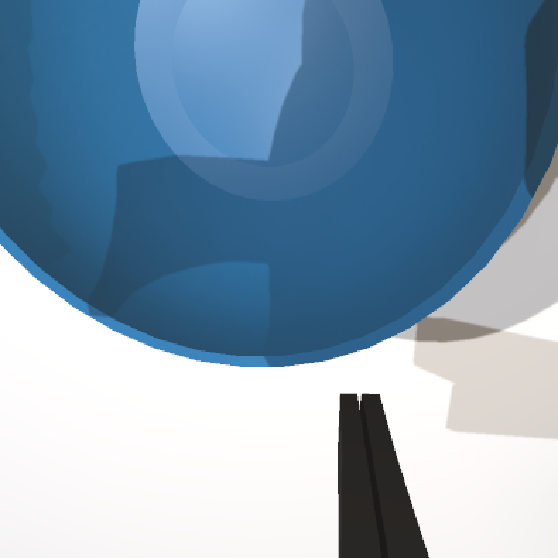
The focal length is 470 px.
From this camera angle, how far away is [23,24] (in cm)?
10.1

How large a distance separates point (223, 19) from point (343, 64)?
2.8 cm

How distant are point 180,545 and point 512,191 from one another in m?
0.21

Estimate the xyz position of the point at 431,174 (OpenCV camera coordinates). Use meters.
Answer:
(0.033, -0.023, 0.101)

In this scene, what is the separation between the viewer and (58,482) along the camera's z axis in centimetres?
20.8

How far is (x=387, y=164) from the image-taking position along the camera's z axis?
0.11 m

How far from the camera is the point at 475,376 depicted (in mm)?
143

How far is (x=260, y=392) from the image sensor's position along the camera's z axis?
16.2 cm

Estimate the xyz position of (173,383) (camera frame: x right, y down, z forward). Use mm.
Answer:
(-37, 37, 168)

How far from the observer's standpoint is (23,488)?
21.5 cm

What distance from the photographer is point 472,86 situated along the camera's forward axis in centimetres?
9.0

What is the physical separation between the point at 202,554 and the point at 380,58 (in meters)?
0.22

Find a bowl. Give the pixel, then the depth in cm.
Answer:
(250, 106), 11.5 cm

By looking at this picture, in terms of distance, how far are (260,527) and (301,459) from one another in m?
0.05

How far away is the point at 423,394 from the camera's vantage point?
15.0 cm
